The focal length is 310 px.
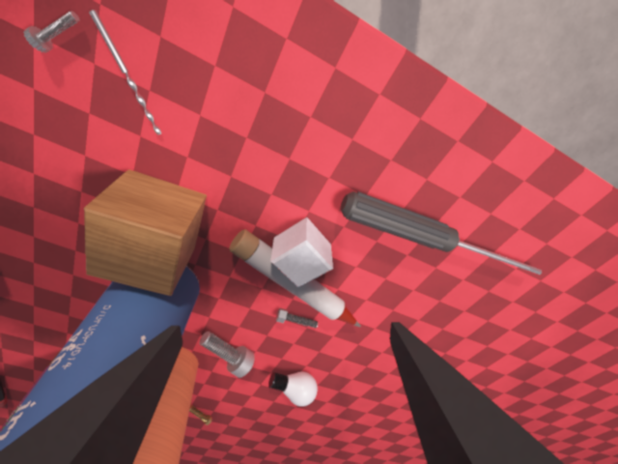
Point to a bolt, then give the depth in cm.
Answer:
(294, 318), 23.8 cm

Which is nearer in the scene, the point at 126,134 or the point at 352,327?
the point at 126,134

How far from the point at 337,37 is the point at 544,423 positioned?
45.4 centimetres

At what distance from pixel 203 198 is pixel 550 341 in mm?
304

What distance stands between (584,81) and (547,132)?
150 millimetres

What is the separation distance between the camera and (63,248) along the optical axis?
0.207 m

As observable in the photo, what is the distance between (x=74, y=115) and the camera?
0.157 metres

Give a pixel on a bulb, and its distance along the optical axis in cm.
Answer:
[294,387], 27.1 cm

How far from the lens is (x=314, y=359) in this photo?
0.918ft

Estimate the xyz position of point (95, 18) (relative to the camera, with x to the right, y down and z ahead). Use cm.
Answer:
(-9.1, -9.0, 13.1)

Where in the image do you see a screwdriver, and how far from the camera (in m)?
[411,226], 0.176 m

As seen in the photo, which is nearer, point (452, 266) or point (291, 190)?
point (291, 190)

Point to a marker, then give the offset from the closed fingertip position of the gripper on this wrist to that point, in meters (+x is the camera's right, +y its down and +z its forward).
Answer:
(306, 292), offset (0.010, -0.011, 0.048)

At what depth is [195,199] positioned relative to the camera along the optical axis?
17.4 cm

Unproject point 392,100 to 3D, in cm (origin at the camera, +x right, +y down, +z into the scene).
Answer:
(4.1, -6.5, 15.2)

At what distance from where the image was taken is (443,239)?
0.181 metres

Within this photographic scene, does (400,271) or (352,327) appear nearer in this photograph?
(400,271)

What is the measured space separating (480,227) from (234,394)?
28.0 centimetres

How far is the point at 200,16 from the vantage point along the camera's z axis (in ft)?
0.435

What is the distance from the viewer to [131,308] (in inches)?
6.58

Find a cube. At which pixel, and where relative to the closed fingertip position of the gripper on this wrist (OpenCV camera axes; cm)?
[301, 252], offset (0.8, -4.0, 1.4)

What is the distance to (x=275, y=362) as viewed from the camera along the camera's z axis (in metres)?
0.284
